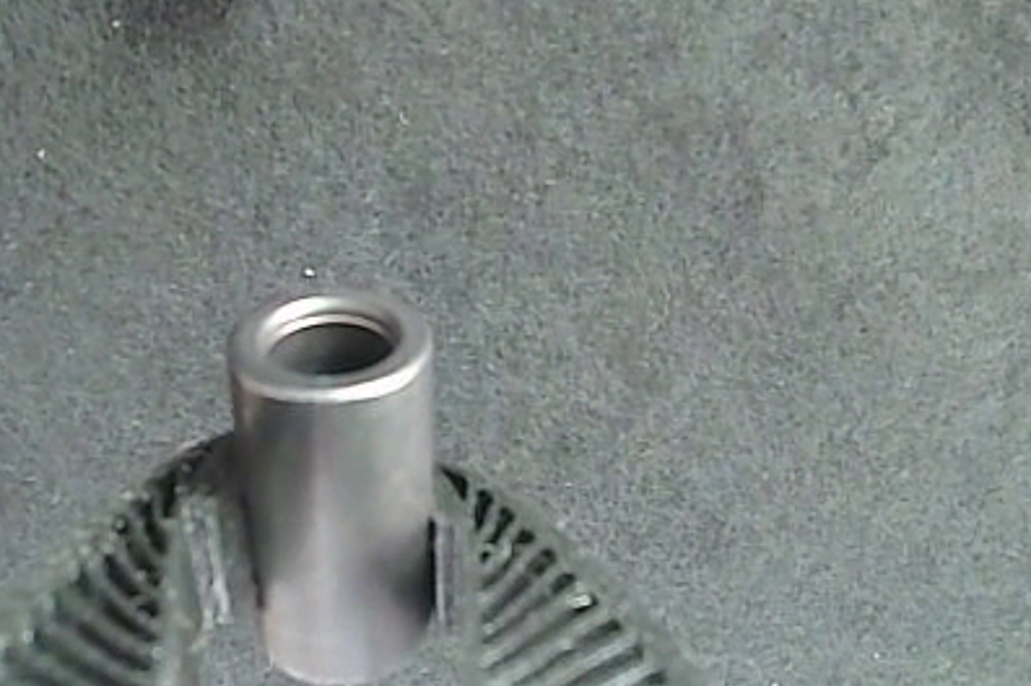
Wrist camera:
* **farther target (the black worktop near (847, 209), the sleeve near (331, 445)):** the black worktop
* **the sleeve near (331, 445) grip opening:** 0.018 metres
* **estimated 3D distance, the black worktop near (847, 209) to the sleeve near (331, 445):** 0.129 metres
